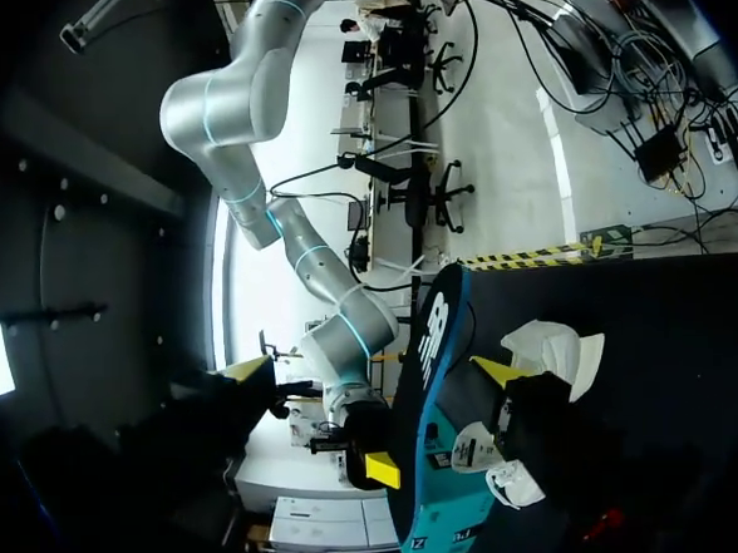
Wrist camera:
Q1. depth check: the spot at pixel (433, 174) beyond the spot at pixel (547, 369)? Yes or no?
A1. Yes

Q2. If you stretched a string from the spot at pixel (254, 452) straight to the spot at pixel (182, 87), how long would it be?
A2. The 3D distance between the spot at pixel (254, 452) and the spot at pixel (182, 87) comes to 459.6 centimeters.

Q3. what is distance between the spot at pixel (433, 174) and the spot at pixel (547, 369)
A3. The spot at pixel (433, 174) and the spot at pixel (547, 369) are 311.9 centimeters apart.

